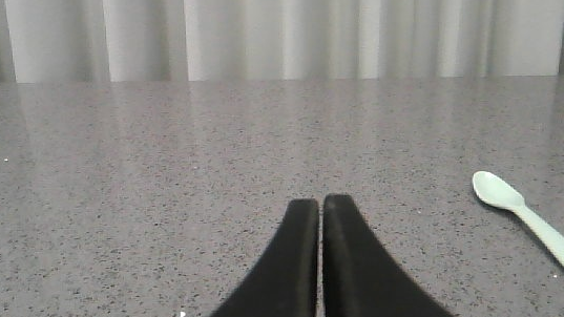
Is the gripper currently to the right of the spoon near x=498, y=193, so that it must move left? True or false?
False
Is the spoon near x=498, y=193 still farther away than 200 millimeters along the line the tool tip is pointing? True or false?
True
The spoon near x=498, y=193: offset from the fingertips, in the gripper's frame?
146 millimeters right, then 148 millimeters down, then 253 millimeters forward
